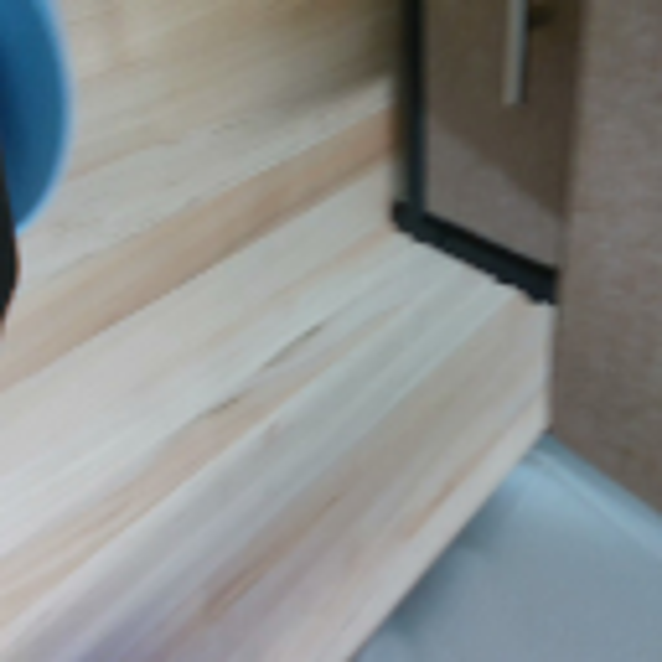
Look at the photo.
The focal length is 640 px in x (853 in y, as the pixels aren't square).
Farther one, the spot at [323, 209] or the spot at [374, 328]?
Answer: spot at [374, 328]
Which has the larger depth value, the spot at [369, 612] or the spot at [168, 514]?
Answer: spot at [369, 612]
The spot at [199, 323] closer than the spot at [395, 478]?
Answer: yes
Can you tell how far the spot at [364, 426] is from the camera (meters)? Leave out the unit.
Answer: 0.61
